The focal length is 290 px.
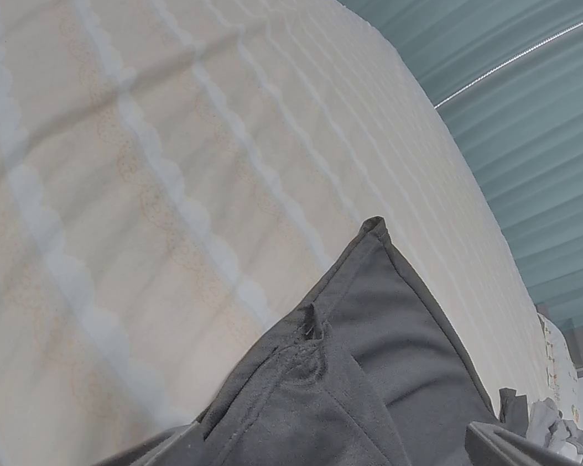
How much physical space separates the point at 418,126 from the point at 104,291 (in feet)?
2.46

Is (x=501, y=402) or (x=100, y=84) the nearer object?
(x=100, y=84)

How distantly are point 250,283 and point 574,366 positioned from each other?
1.91 m

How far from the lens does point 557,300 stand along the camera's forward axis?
1.26 m

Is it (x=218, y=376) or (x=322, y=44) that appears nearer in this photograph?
(x=218, y=376)

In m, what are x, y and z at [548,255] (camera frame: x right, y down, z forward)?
(1.449, 0.061, 1.246)

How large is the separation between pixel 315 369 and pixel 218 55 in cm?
28.2

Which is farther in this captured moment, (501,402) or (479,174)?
(479,174)

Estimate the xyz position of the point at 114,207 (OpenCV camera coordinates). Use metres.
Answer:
(-0.092, -0.016, 0.141)

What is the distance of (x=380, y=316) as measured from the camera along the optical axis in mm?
229

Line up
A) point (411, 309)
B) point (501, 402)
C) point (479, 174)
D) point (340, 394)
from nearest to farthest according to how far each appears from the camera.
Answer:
point (340, 394)
point (411, 309)
point (501, 402)
point (479, 174)

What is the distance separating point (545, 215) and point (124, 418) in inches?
72.24

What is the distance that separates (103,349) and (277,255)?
11.9 cm

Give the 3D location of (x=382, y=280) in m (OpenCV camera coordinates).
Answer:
(0.084, 0.043, 0.254)

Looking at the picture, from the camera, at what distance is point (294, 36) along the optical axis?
1.326 feet

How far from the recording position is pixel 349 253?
0.24 metres

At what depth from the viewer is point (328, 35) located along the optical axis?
529mm

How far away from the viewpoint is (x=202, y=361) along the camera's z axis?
5.21 inches

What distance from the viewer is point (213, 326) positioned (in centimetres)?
14.5

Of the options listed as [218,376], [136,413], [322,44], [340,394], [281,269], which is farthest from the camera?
[322,44]

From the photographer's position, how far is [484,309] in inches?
18.20

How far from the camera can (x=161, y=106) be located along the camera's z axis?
0.19 m

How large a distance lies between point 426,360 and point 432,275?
138 millimetres
